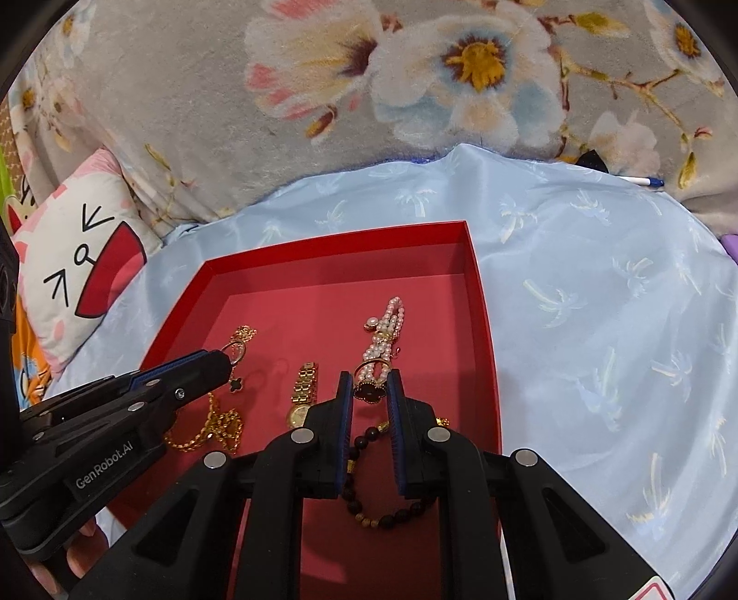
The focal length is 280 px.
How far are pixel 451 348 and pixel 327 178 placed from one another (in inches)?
11.33

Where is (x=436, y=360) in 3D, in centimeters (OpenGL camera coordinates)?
(4.1, -3.1, -17.4)

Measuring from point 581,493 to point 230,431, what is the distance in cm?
22.1

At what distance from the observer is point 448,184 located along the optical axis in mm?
266

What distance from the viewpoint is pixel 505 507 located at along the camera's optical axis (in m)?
0.061

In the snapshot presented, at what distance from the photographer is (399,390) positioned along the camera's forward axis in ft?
0.339

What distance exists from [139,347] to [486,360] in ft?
1.192

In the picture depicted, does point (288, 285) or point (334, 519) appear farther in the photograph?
point (288, 285)

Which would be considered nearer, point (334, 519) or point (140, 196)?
point (334, 519)

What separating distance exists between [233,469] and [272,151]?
1.272 ft

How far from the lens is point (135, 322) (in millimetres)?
298

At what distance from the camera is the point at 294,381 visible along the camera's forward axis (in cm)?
18.9

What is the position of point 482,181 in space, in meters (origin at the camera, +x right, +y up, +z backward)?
(0.110, 0.127, -0.245)

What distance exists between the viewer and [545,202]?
213 mm

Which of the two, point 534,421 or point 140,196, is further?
point 140,196

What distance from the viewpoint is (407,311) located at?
0.207 meters

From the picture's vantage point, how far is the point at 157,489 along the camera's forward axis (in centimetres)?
14.1

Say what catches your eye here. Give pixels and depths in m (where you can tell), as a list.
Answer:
- light blue cloth (600, 300): 0.158 m
- pen (646, 181)
- red tray (485, 323): 0.127 m
- gold watch (305, 393): 0.170 m
- gold chain (217, 429)
- cartoon pillow (79, 273)
